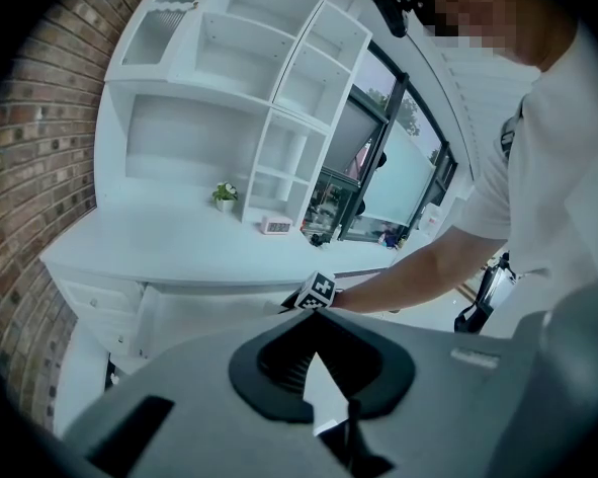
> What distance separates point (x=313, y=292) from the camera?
About 12.8 in.
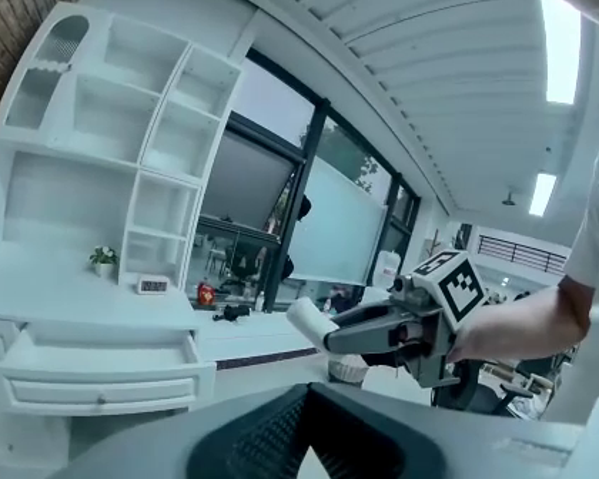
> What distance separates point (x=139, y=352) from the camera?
About 22.7 in.
